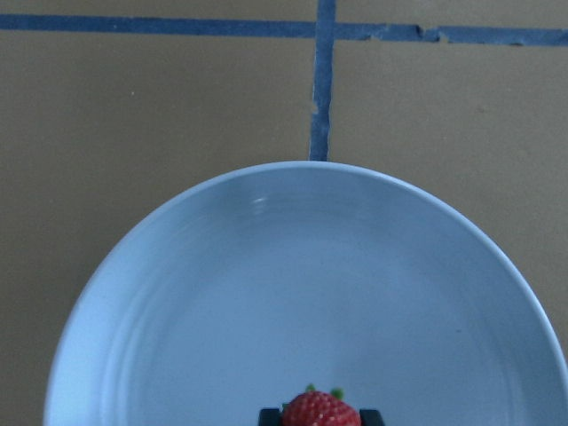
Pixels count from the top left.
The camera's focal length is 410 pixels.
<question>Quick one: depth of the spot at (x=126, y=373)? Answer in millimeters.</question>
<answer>About 181 millimeters.</answer>
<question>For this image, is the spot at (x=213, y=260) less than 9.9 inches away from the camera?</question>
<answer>Yep.</answer>
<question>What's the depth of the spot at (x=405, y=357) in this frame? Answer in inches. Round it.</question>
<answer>About 7 inches from the camera.</answer>
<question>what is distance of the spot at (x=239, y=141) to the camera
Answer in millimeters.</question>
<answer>About 204 millimeters.</answer>
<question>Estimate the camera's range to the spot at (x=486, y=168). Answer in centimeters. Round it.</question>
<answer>Its depth is about 20 centimeters.</answer>
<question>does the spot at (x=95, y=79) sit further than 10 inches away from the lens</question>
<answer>Nope.</answer>
